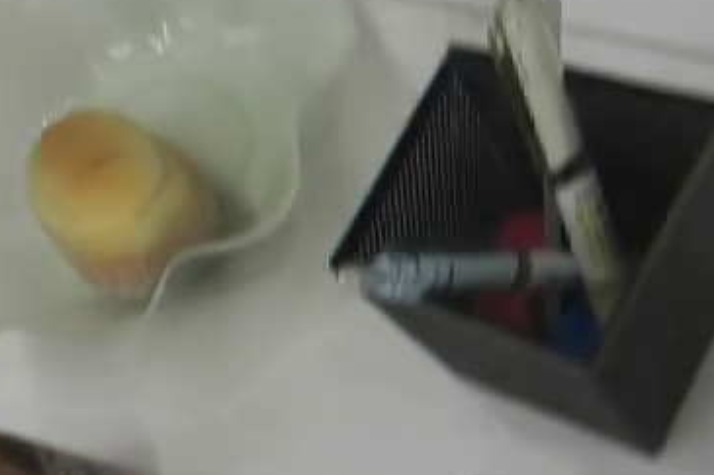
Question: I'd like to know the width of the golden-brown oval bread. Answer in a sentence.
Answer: It measures about 5.6 cm.

